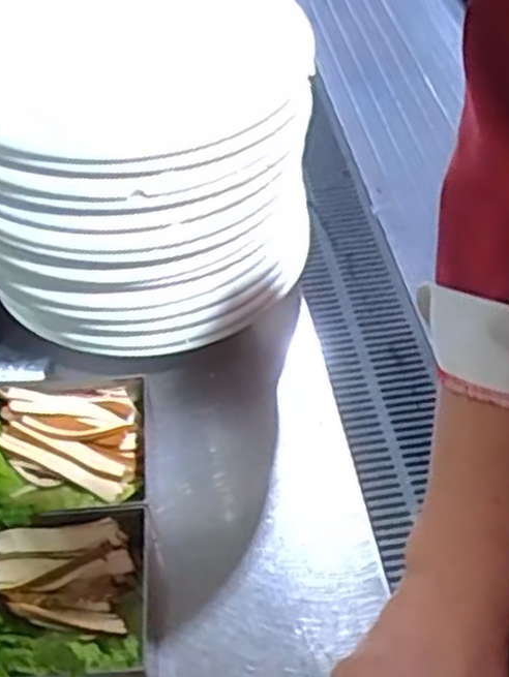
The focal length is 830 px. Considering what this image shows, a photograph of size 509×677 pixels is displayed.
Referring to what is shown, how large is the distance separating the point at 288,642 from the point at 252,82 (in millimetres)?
1156

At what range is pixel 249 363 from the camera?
2.590 ft

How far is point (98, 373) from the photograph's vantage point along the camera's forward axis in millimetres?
736

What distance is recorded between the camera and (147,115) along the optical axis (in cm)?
141.3

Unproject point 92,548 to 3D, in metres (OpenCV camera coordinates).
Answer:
(-0.113, 0.146, 0.565)

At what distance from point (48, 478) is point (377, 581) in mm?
264

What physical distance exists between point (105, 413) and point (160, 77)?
879 millimetres

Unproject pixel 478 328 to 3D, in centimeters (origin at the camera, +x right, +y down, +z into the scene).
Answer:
(10.6, -0.4, 39.8)

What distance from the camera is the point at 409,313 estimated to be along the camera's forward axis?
2.090m

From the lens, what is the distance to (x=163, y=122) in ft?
4.814

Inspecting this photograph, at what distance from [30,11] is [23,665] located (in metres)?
0.917

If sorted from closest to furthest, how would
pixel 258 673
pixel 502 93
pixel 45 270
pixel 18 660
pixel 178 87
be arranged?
pixel 502 93, pixel 18 660, pixel 258 673, pixel 45 270, pixel 178 87

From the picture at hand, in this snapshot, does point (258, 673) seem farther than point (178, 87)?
No

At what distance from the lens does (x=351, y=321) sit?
2.045m

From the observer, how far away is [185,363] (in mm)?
744

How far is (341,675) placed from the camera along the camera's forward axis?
0.406 m

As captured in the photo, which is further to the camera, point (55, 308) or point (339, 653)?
point (55, 308)

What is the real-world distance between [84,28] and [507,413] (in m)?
1.024

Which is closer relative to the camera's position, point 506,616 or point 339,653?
point 506,616

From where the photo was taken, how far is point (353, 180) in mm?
2307

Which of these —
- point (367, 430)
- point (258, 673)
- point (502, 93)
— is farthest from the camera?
point (367, 430)

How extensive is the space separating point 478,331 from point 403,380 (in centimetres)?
160.5

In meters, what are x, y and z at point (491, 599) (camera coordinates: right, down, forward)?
(0.111, 0.123, 0.381)
